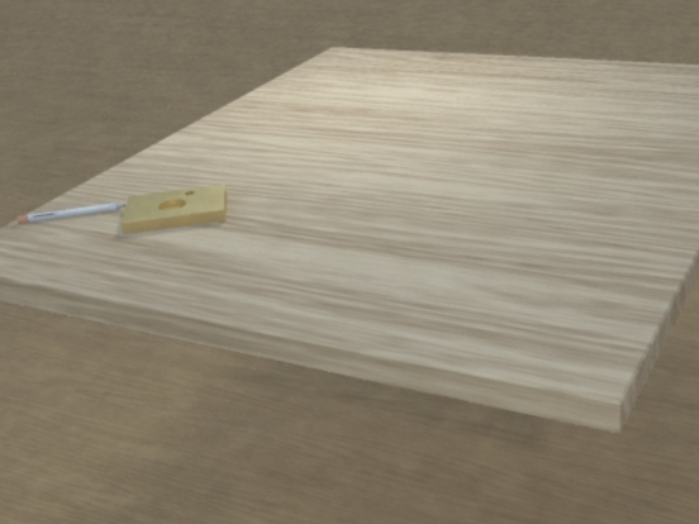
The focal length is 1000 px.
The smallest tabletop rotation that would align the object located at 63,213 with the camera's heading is 87°.
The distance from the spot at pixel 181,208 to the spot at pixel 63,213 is 144mm.
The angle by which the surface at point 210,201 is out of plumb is 90°.
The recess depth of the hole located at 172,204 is 6mm.
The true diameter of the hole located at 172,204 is 31mm.
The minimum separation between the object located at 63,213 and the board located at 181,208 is 5mm.
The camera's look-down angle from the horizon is 26°.
